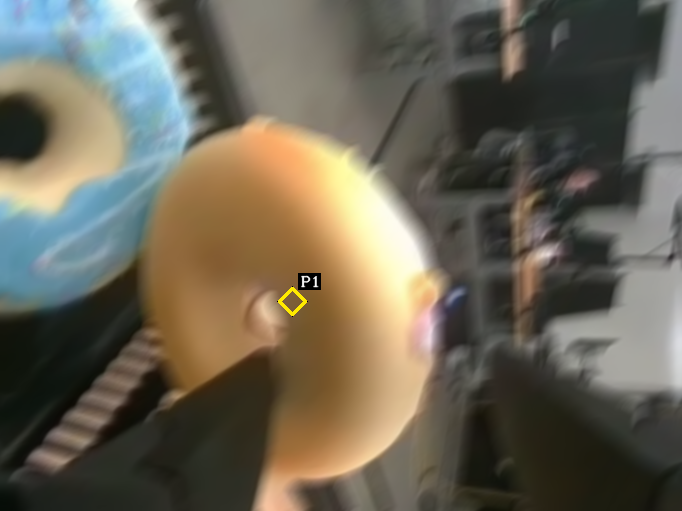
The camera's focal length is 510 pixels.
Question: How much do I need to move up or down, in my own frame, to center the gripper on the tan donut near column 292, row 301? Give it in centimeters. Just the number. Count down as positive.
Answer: -1.7

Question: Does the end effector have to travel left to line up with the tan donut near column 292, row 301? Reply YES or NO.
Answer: YES

